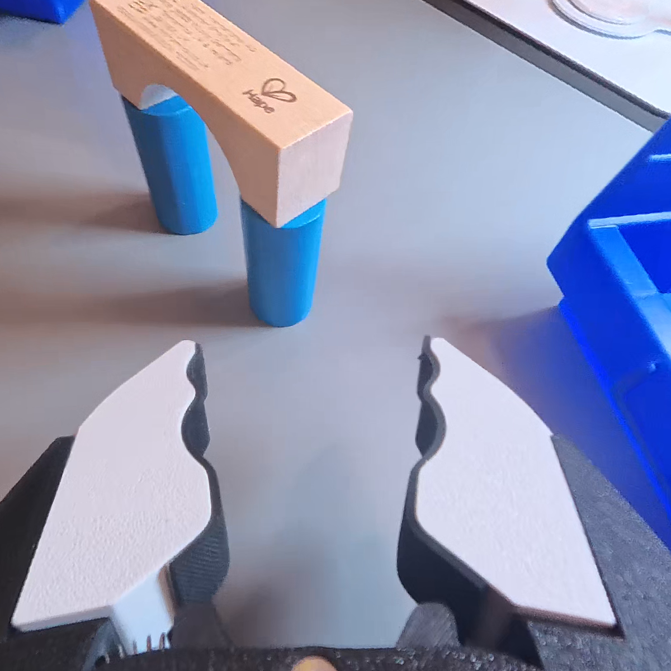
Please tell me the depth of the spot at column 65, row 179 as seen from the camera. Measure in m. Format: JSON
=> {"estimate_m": 0.228}
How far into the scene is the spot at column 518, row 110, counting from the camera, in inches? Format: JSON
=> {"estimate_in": 12.1}
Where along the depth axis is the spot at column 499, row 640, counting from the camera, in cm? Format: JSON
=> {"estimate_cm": 6.2}
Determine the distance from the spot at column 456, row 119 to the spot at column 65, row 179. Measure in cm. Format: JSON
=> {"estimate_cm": 22.8}
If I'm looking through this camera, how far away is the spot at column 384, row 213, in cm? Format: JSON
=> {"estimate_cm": 24.6}
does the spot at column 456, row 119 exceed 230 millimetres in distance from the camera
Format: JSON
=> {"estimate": true}
